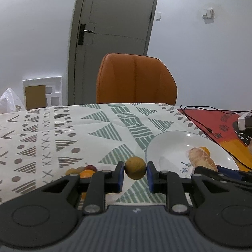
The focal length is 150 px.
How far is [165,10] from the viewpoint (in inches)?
46.25

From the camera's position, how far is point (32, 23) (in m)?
1.009

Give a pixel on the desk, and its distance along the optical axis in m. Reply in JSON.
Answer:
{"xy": [37, 136], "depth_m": 0.305}

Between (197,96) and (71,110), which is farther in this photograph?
(197,96)

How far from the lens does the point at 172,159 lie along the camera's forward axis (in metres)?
0.297

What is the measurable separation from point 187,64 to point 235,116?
2.103ft

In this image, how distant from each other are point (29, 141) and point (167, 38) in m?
1.463

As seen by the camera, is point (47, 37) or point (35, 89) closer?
point (47, 37)

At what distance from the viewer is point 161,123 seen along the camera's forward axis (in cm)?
43.0

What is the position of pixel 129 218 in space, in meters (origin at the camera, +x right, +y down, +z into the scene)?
(0.001, 0.038, 0.053)

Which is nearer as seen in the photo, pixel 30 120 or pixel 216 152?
pixel 216 152

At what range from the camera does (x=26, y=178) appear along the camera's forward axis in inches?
7.97

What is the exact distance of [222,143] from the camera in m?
0.394

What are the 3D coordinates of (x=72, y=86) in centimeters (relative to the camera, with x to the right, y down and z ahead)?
(-60.5, -44.2, 154.9)

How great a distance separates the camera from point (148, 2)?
4.187 ft

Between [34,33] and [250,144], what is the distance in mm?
1849

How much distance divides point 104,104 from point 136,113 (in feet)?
0.368

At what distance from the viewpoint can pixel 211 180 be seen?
0.083m
